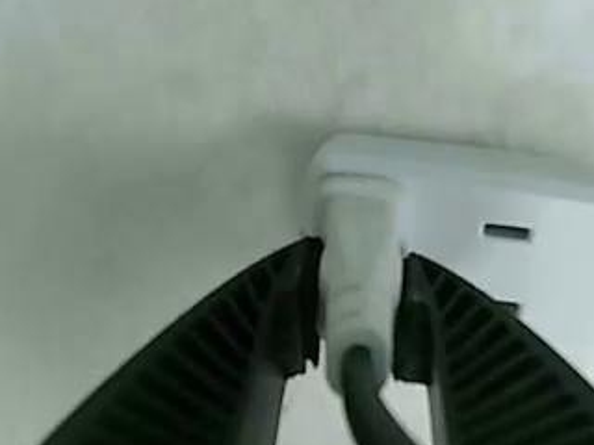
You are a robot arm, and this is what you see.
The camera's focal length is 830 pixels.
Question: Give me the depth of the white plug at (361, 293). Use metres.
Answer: 0.122 metres

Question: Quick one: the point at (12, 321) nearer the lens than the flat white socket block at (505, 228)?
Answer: no

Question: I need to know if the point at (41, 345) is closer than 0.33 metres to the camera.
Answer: yes

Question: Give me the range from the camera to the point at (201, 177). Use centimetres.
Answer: 14.5 centimetres

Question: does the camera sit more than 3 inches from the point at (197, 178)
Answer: yes

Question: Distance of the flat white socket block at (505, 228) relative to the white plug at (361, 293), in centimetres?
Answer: 3.2 centimetres

